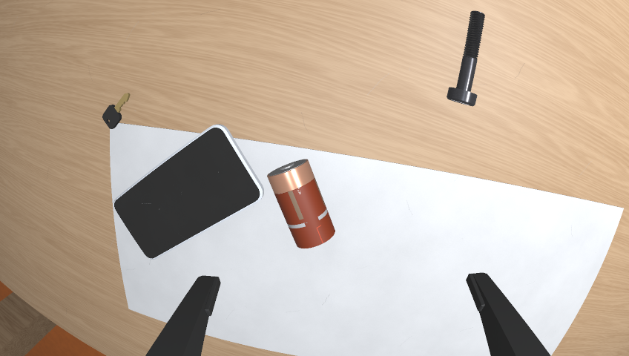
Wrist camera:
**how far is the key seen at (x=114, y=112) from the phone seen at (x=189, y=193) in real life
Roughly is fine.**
approx. 11 cm

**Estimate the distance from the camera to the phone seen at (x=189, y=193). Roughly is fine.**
approx. 26 cm

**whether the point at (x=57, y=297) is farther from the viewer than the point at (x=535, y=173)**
yes

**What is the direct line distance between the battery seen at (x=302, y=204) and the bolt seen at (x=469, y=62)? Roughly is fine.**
approx. 16 cm

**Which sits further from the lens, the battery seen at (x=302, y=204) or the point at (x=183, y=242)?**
the point at (x=183, y=242)

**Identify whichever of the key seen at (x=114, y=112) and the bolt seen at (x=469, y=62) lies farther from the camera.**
the key

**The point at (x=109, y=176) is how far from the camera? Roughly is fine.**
approx. 27 cm

